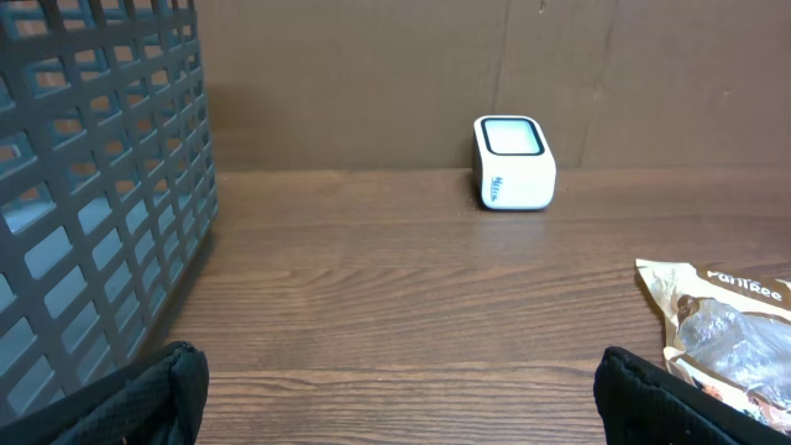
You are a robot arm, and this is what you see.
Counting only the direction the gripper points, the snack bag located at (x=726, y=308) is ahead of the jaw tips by 6.6 inches.
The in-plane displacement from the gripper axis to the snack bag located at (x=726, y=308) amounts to 9.6 inches right and 4.5 inches down.
